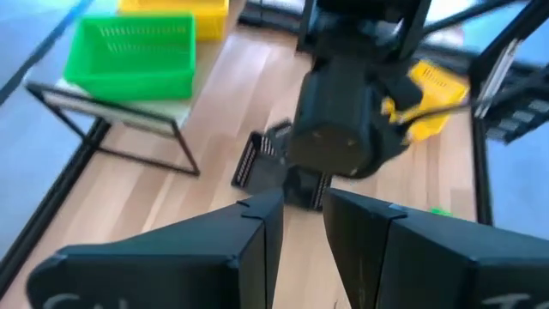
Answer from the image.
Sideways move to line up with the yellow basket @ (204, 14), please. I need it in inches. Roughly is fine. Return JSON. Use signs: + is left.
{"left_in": 5}
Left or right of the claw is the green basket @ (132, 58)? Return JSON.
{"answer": "left"}
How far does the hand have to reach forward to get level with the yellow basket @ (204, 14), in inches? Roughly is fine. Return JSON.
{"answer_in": 13}
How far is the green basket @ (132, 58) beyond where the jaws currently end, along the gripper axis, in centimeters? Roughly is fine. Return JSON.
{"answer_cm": 33}
